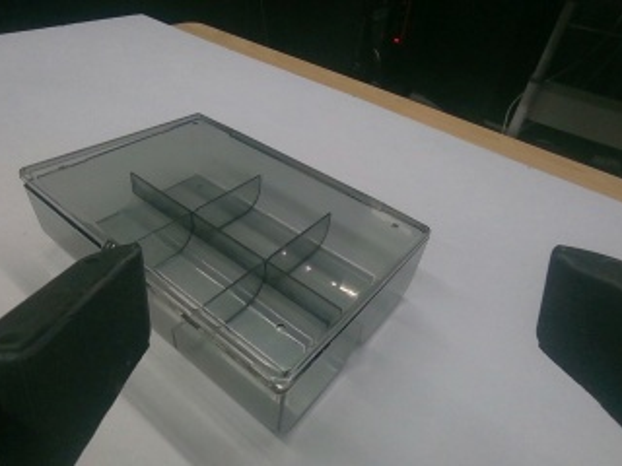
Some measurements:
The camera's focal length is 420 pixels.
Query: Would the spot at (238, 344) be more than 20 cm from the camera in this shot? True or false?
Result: False.
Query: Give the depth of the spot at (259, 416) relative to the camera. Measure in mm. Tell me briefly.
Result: The distance from the camera to the spot at (259, 416) is 176 mm.
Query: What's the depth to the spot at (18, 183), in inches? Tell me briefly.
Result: The camera sees the spot at (18, 183) at a depth of 11.4 in.
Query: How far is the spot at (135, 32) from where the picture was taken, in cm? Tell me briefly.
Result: Looking through the camera, the spot at (135, 32) is about 58.4 cm away.
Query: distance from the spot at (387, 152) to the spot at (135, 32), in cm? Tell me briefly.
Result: The distance from the spot at (387, 152) to the spot at (135, 32) is 43.0 cm.
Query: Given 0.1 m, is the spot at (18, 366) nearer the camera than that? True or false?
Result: True.
